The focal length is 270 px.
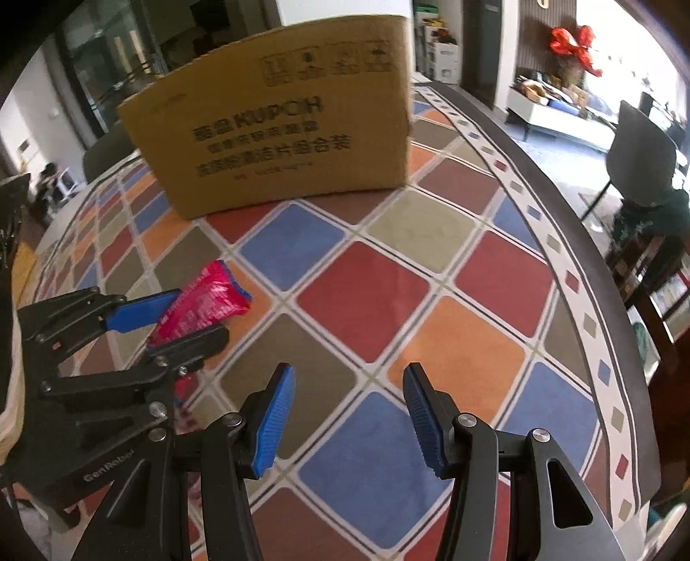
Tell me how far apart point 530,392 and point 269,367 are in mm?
158

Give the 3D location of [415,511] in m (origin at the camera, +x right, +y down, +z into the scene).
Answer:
(0.034, 0.109, 0.100)

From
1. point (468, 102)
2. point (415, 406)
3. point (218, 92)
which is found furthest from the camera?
point (468, 102)

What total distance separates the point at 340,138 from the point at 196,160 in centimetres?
12.0

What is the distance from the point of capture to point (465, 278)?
0.17 meters

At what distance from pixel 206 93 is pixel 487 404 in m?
0.27

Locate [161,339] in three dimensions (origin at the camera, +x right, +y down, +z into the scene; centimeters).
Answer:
(-11.2, 2.5, 12.9)

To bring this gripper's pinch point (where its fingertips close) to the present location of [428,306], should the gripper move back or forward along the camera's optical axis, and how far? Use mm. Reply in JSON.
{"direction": "forward", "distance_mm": 30}

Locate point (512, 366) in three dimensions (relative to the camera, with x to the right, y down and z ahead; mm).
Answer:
(97, 41, 133)

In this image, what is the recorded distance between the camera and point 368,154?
18.1cm

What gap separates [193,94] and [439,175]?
0.22 metres

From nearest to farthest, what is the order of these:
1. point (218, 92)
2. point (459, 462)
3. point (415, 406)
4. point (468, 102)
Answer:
point (459, 462), point (415, 406), point (218, 92), point (468, 102)

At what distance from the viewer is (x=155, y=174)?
0.575 feet

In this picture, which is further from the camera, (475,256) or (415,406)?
(475,256)

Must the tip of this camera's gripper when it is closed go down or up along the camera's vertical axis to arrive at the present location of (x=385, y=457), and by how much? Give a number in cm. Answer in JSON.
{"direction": "down", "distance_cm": 4.6}

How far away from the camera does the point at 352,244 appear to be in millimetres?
191

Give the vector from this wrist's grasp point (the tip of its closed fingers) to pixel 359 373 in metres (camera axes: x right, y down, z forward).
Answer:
(0.005, 0.006, 0.015)

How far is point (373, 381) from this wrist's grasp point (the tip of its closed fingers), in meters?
0.02

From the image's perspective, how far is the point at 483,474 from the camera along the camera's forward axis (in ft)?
0.17

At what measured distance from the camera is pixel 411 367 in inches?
4.33

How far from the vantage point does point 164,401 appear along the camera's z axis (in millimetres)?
78

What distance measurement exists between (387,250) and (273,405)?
0.13 metres

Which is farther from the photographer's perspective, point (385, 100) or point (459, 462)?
point (385, 100)

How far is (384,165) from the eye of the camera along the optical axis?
191 millimetres

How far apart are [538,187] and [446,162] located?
0.339ft

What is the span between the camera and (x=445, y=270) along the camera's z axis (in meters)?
0.17

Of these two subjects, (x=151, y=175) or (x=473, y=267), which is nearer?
(x=473, y=267)
